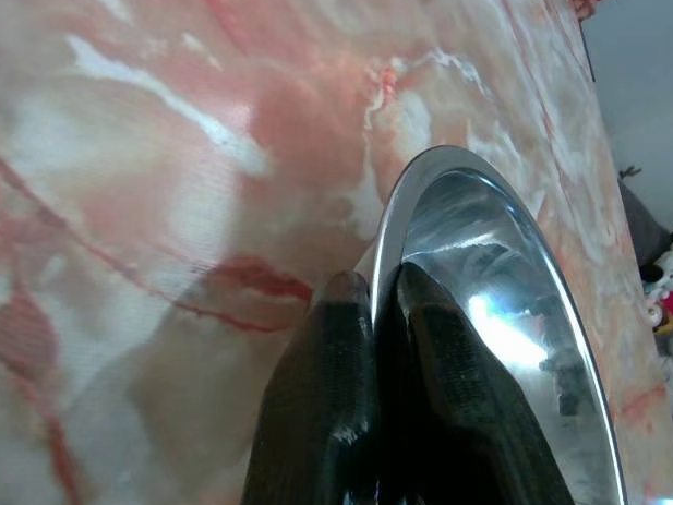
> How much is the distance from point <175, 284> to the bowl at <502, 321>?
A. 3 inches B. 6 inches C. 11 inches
B
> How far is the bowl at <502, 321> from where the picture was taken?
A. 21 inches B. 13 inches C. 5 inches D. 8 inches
D
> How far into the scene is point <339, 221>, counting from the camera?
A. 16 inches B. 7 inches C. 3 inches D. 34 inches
B
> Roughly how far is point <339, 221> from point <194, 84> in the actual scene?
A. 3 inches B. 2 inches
A
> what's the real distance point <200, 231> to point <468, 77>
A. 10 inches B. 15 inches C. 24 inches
A
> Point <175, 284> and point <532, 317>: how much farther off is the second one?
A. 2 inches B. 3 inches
B
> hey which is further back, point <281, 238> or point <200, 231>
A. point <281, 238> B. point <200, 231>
A
